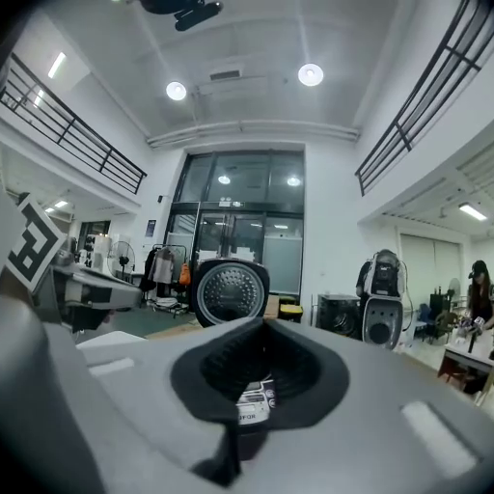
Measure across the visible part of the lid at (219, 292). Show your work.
Real size ≈ 26.2 cm
Edges: (191, 292), (268, 292)
Size in the image = 268 − 191 = 77 px
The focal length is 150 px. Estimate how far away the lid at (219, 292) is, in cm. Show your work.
Depth = focal length × real size / size in the image = 150 × 26.2 / 77 = 51.0 cm
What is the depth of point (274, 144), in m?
3.39
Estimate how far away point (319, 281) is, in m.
2.73
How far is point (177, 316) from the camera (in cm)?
255.4
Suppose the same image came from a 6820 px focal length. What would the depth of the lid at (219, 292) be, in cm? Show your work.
Depth = focal length × real size / size in the image = 6820 × 26.2 / 77 = 2320.6 cm
